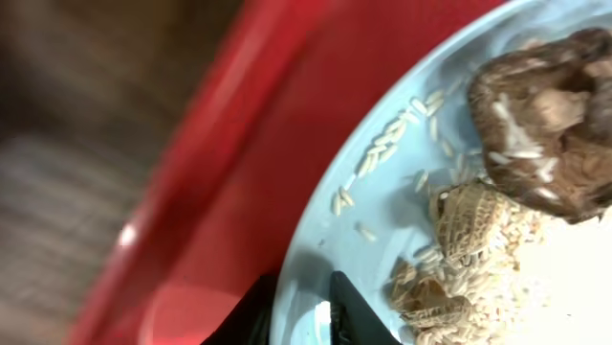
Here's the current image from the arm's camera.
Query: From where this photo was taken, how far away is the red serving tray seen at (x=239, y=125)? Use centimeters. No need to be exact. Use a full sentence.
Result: Looking through the camera, the red serving tray seen at (x=239, y=125) is about 8 centimeters away.
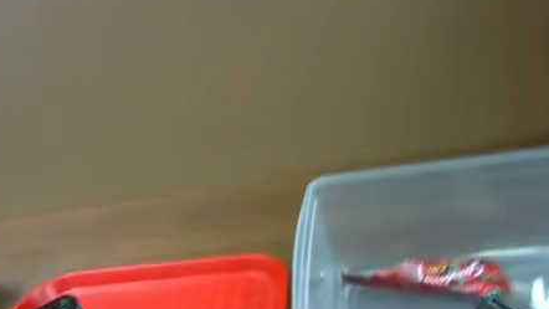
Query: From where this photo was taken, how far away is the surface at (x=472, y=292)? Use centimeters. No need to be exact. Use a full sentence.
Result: Looking through the camera, the surface at (x=472, y=292) is about 33 centimeters away.
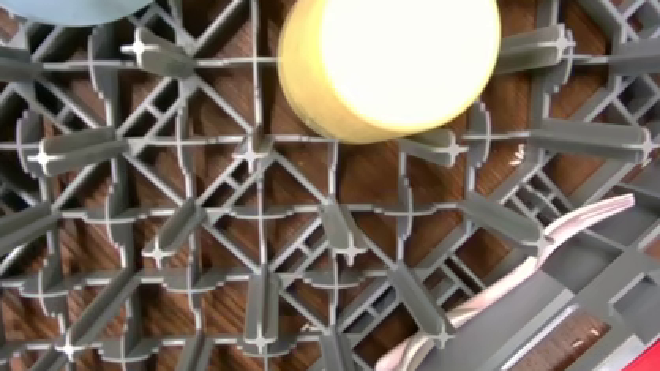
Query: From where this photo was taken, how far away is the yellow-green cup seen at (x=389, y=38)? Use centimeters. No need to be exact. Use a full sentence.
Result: Looking through the camera, the yellow-green cup seen at (x=389, y=38) is about 16 centimeters away.
